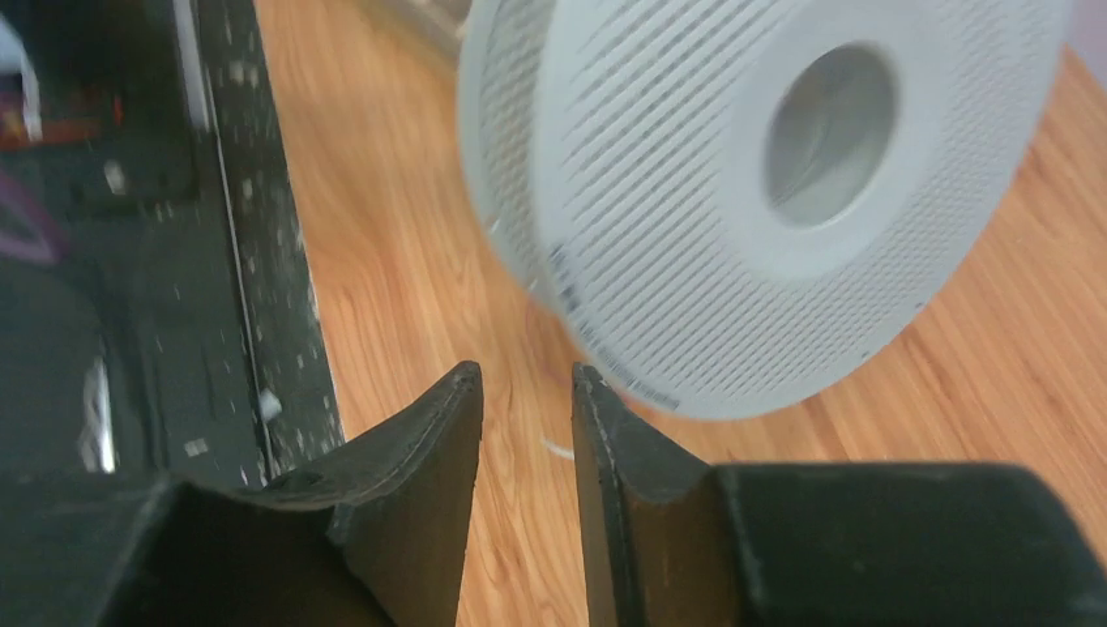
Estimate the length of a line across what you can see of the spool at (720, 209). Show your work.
True size: about 19.2 cm
Opposite edges: (475, 209), (992, 209)
Size in the image = 992 - 475 = 517 px
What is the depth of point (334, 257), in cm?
31.9
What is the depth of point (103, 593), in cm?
3.1
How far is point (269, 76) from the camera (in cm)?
35.8
